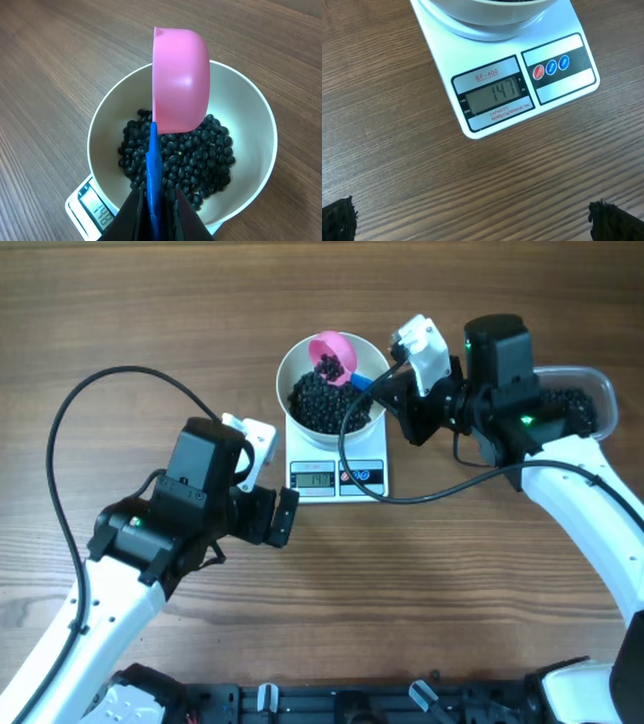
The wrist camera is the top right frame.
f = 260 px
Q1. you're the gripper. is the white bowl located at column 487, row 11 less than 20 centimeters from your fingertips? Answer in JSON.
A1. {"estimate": true}

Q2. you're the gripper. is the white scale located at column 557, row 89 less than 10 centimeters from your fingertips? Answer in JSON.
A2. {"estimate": false}

